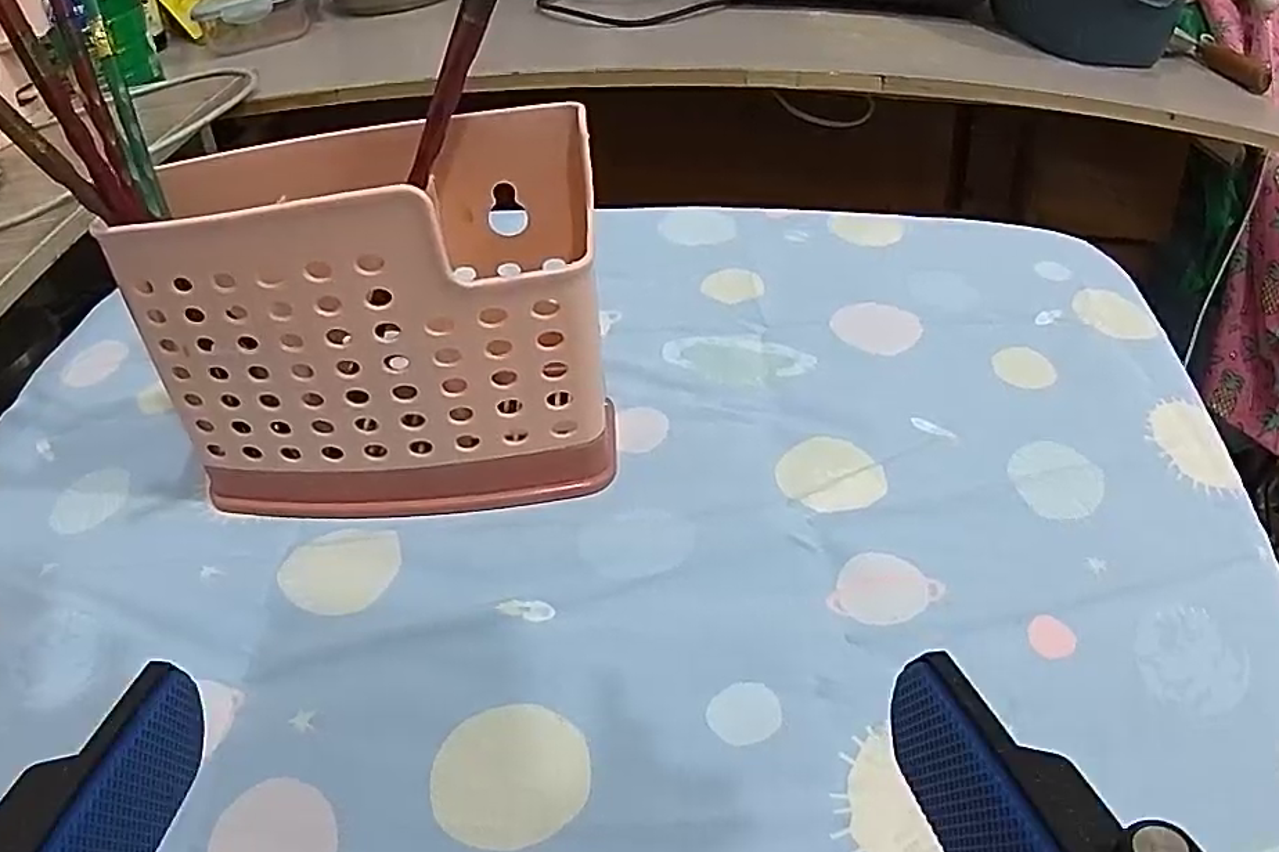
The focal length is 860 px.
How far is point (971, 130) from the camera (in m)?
0.743
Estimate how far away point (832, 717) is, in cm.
26.1
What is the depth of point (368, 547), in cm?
34.2
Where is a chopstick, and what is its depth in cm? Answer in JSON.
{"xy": [56, 162], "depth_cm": 25.4}
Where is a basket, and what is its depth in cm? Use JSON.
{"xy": [355, 343], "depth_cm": 30.4}
